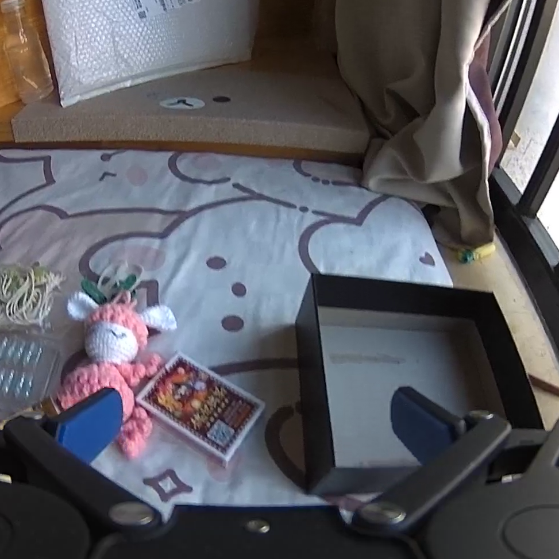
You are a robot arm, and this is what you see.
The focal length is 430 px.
For this photo, is the curtain at [424, 60] or the red card box at [201, 405] closer to the camera? Format: JSON
Answer: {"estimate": "red card box"}
Please, the length of the red card box at [201, 405] (cm)? Format: JSON
Answer: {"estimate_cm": 9.0}
Find the distance between the pink crochet doll at [116, 358] and the red card box at [201, 405]. I need it in cm. Format: JSON
Answer: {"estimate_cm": 7.9}
